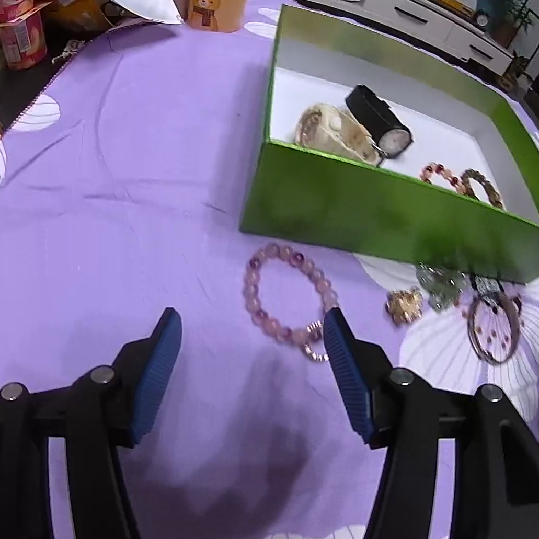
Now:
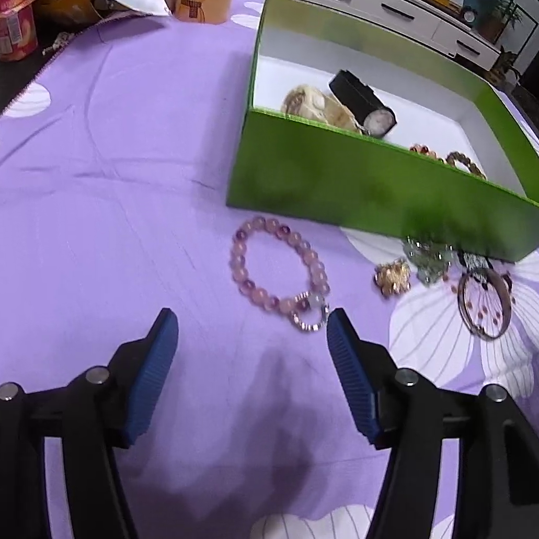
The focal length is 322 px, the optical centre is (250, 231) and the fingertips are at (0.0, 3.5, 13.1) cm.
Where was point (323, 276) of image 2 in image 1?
[336, 305]
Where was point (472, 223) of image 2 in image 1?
[485, 246]
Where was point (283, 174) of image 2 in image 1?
[297, 200]
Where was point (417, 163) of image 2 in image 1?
[432, 193]
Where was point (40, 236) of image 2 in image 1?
[50, 259]
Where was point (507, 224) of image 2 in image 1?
[520, 246]
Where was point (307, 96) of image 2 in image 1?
[324, 117]
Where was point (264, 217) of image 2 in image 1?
[278, 244]
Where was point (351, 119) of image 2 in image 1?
[367, 138]
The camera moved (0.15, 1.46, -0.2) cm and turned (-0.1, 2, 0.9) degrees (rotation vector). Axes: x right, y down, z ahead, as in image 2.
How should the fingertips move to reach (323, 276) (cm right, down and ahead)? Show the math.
Match in image 1: (336, 305)
Lens distortion: small
Without the rotation = (336, 305) rotated by (0.1, -2, -0.9) degrees = (325, 303)
Disparity in y = 303 - 276 = 27 px
Pixels from centre = 303 - 231 = 72 px
Depth = (focal length * move down - pixels from centre * move ahead) / disparity = (322 * 1.46 - 72 * (-0.2)) / 27 = (470.12 - (-14.4)) / 27 = 484.52 / 27 = 17.9 cm
Right of the camera ~ 4.2 cm
Down from the camera ~ 2.6 cm
From the fingertips = (right, down, depth) - fingertips = (4.2, 2.6, 17.9) - (0.0, 3.5, 13.1) = (4.2, -0.9, 4.8) cm
Is that point where the fingertips would close? no
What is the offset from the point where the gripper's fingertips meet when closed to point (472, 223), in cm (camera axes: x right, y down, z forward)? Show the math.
Match in image 1: (485, 246)
Lens distortion: too large to triangulate
Depth ~ 18.2 cm
Right of the camera ~ 15.2 cm
Down from the camera ~ -0.6 cm
From the fingertips = (right, down, depth) - fingertips = (15.2, -0.6, 18.2) - (0.0, 3.5, 13.1) = (15.2, -4.1, 5.1) cm
Is that point where the fingertips would close? no
